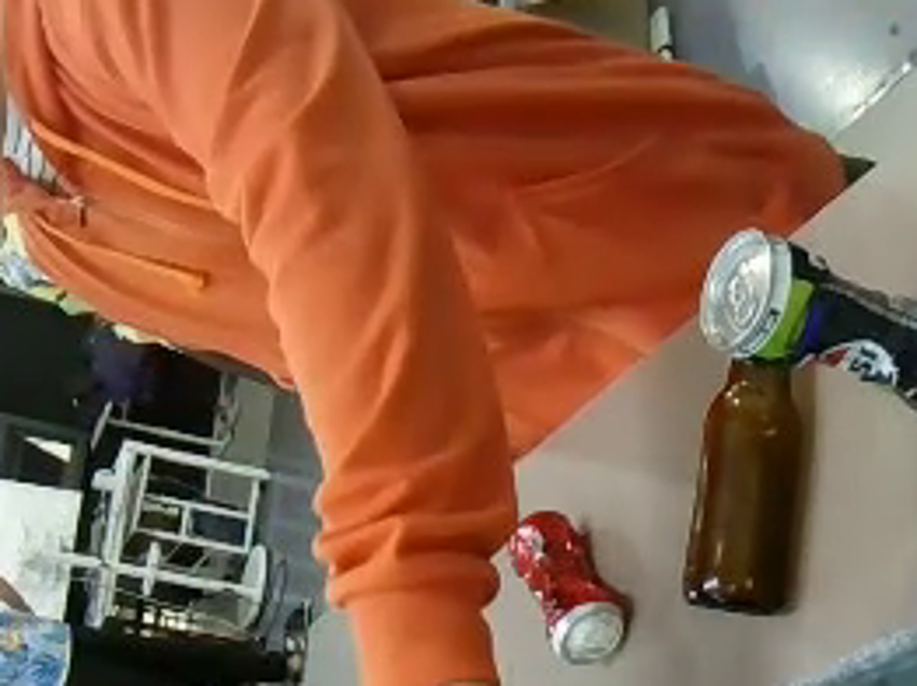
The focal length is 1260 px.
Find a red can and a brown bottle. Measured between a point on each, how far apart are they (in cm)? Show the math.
Red can: at (586, 614), depth: about 81.3 cm
Brown bottle: at (750, 439), depth: about 67.4 cm
Offset across the image: about 14.3 cm
Depth offset = 81.3 - 67.4 = 13.9 cm
Total distance = sqrt(offset across the image^2 + depth offset^2) = sqrt(14.3^2 + 13.9^2) = 19.9 cm
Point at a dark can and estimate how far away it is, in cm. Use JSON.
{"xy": [775, 306], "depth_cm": 51.8}
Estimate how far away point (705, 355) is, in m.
0.806
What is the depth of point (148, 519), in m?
5.871
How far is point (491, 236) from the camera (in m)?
0.841
